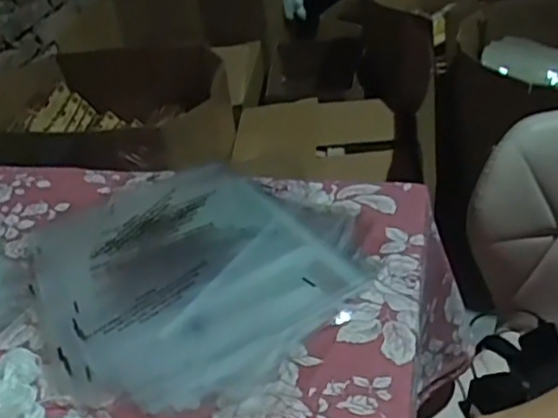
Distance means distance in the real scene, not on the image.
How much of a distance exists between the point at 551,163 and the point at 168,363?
57.6 cm

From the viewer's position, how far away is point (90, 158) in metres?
1.234

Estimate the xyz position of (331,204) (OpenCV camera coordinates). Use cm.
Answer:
(4.9, -0.4, 59.1)

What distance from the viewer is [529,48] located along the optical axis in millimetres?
1387

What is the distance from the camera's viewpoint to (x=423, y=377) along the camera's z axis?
0.693 m

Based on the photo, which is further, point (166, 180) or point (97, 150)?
point (97, 150)

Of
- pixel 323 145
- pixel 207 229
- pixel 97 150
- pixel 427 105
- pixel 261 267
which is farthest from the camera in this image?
pixel 323 145

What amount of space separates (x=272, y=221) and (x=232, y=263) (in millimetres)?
59

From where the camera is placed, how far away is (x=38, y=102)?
5.142ft

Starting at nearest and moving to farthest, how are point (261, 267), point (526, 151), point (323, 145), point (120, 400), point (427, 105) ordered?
1. point (120, 400)
2. point (261, 267)
3. point (526, 151)
4. point (427, 105)
5. point (323, 145)

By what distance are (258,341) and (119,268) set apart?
0.157 m

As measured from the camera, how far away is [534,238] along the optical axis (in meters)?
0.802

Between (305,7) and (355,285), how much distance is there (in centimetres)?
180.3

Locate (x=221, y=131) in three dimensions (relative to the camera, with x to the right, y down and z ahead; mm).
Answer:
(-126, -172, 1405)

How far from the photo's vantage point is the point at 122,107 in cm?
166.3

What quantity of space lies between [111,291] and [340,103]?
1046 mm

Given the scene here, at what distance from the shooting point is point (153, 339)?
48.1 cm

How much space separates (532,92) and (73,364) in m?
0.907

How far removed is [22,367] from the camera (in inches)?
18.34

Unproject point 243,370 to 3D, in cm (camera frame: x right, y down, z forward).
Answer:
(-2.5, 11.6, 45.6)

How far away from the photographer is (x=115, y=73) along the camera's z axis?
1.641m

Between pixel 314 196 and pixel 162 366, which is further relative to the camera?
pixel 314 196

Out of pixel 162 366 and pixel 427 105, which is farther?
pixel 427 105
